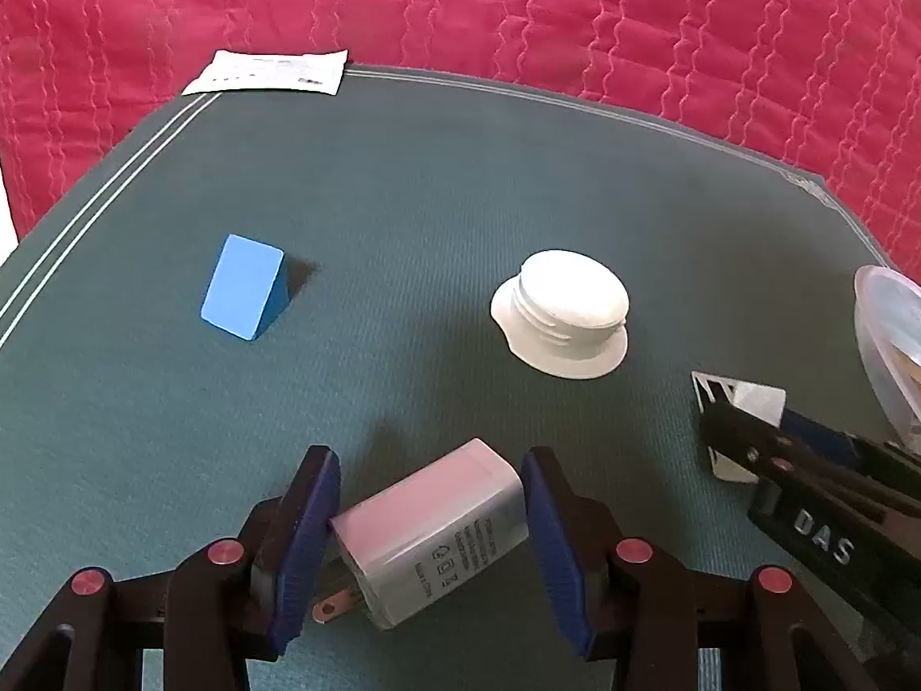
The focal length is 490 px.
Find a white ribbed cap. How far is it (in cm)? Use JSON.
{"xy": [563, 316], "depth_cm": 18.8}
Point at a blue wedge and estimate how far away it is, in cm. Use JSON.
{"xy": [244, 286], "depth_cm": 18.6}
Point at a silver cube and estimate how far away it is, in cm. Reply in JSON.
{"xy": [737, 402], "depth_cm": 17.0}
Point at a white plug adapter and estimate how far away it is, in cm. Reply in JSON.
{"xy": [432, 543], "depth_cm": 9.7}
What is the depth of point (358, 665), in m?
0.111
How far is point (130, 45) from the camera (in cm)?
42.3
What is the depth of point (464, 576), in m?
0.112
